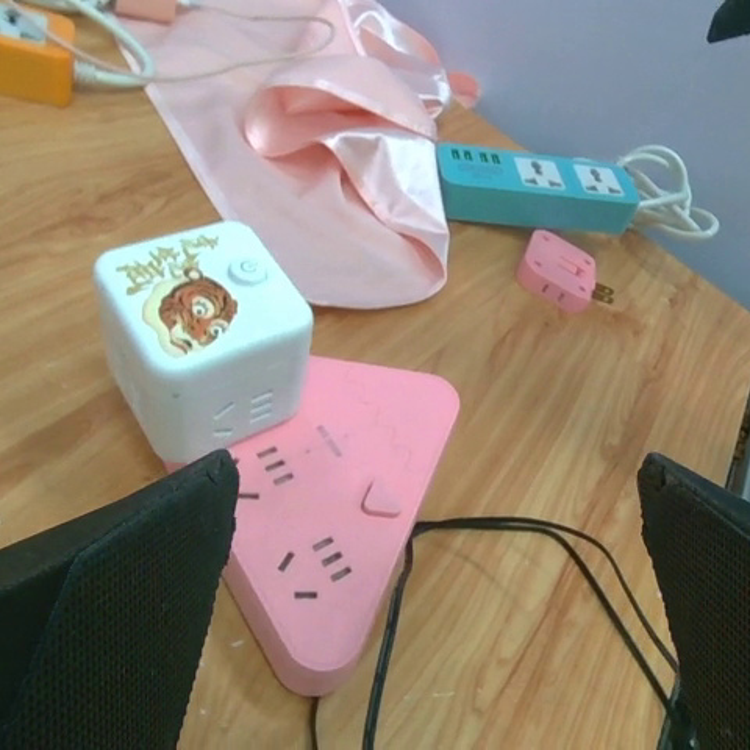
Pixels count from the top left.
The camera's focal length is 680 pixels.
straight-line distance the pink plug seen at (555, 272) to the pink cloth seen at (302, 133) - 7.7 inches
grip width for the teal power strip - 2.3 inches
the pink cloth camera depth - 17.4 inches
